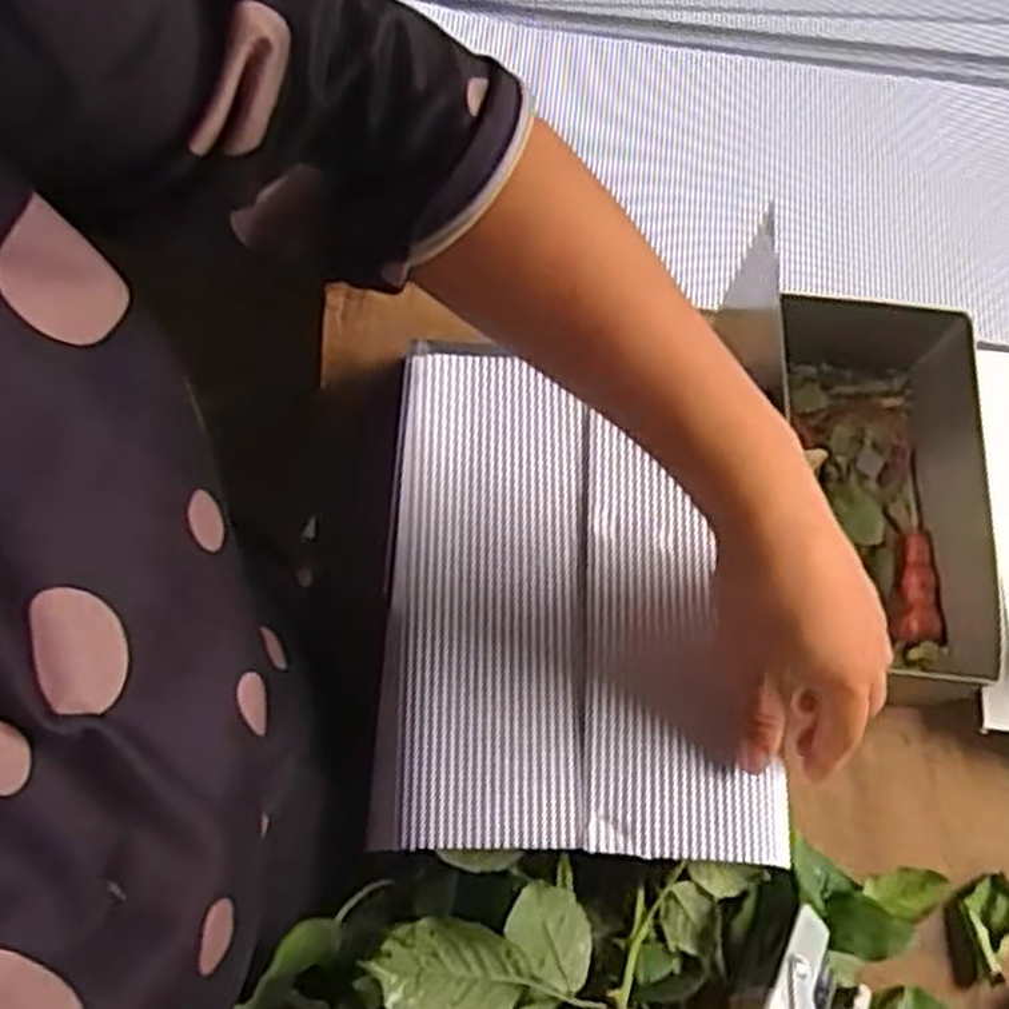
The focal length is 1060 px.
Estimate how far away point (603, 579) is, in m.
0.424
